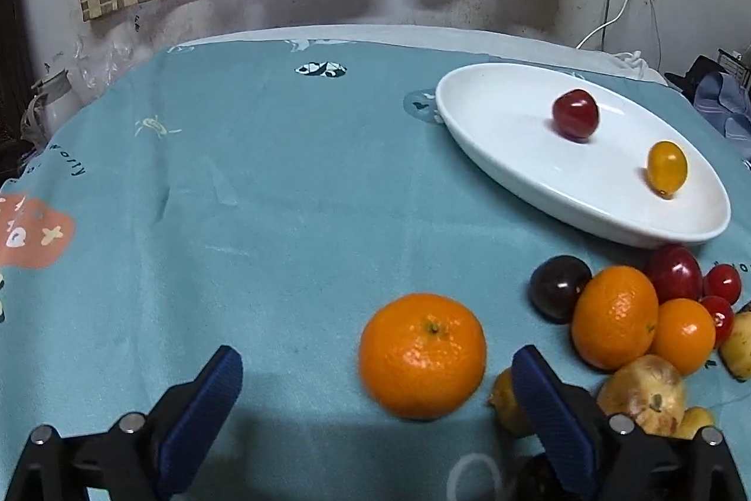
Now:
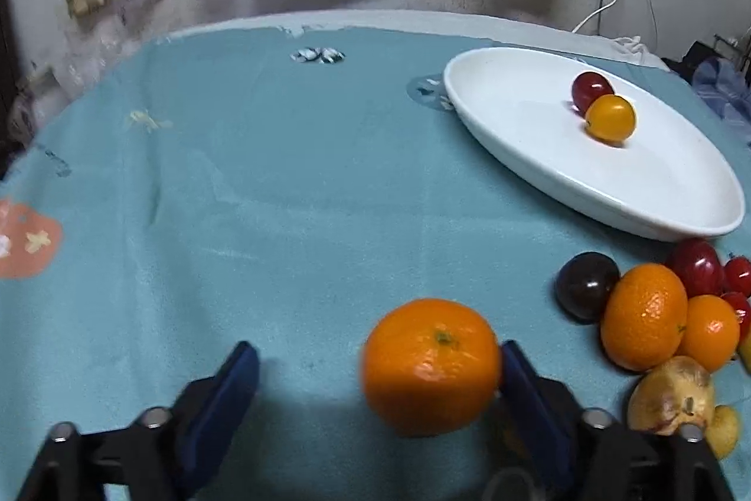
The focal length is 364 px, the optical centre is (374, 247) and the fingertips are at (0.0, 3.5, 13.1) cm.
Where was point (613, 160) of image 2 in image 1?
[596, 171]
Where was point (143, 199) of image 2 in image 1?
[150, 197]
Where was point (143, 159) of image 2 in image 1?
[151, 161]
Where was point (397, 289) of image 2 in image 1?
[380, 284]
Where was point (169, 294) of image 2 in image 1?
[170, 282]
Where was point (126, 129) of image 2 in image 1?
[136, 132]
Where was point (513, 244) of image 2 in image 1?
[492, 247]
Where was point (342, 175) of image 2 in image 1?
[335, 182]
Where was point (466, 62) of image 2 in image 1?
[459, 78]
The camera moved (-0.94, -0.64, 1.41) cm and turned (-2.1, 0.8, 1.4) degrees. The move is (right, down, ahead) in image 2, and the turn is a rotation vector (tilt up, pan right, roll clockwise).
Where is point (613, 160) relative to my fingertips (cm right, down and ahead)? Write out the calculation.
In image 1: (596, 171)
Lens distortion: too large to triangulate
Depth ≈ 22.1 cm
Right of the camera ≈ 17.7 cm
Down from the camera ≈ -6.4 cm
Offset = (right, down, depth) − fingertips = (17.7, -6.4, 22.1) − (0.0, 3.5, 13.1) = (17.7, -9.9, 9.0) cm
Between the fingers? no
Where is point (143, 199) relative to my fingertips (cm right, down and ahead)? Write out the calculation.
In image 1: (150, 197)
Lens distortion: too large to triangulate
Depth ≈ 17.4 cm
Right of the camera ≈ -13.1 cm
Down from the camera ≈ -2.7 cm
Offset = (right, down, depth) − fingertips = (-13.1, -2.7, 17.4) − (0.0, 3.5, 13.1) = (-13.1, -6.2, 4.3) cm
Between the fingers? no
